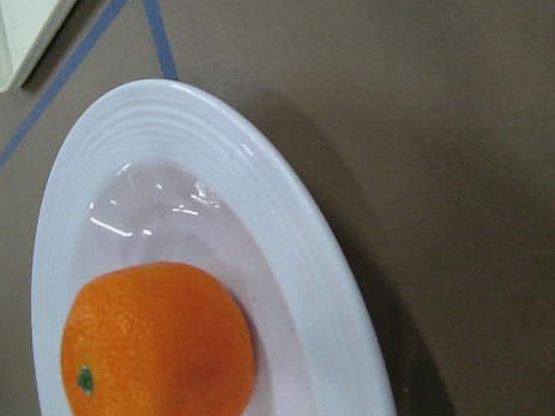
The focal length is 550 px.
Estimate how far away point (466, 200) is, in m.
0.149
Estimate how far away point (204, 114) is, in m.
0.176
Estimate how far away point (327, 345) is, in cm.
14.0
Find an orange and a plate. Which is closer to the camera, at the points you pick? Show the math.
Orange: pixel (158, 362), depth ≈ 17.3 cm
Plate: pixel (163, 174), depth ≈ 21.5 cm
Compare the depths: 17.3 < 21.5
Closer to the camera: orange
